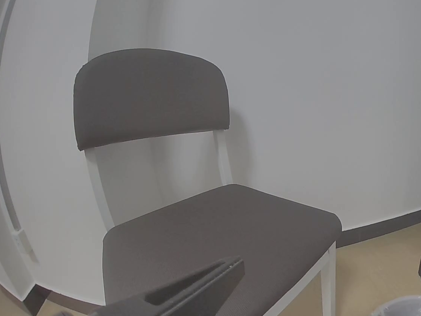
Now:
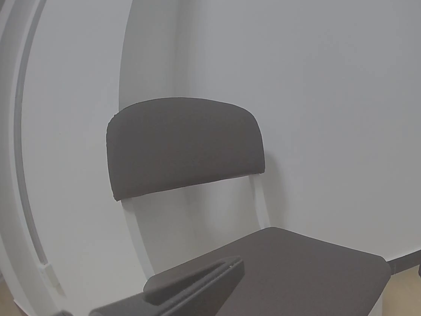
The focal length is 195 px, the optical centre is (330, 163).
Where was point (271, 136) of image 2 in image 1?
[240, 93]
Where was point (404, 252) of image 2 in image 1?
[368, 222]
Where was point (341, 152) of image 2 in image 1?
[310, 115]
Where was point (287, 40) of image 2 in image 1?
out of view
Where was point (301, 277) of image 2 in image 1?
[251, 226]
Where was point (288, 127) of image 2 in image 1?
[258, 85]
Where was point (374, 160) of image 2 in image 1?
[343, 126]
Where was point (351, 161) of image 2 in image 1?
[320, 124]
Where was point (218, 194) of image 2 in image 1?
[184, 151]
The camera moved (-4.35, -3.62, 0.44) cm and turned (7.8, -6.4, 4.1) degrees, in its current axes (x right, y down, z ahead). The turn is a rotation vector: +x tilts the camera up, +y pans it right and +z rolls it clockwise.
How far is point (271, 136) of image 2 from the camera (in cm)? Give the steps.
In image 1: (240, 93)
Lens distortion: too large to triangulate
Depth ≈ 65.2 cm
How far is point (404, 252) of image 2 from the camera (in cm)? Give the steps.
In image 1: (368, 222)
Lens distortion: too large to triangulate
Depth ≈ 85.5 cm
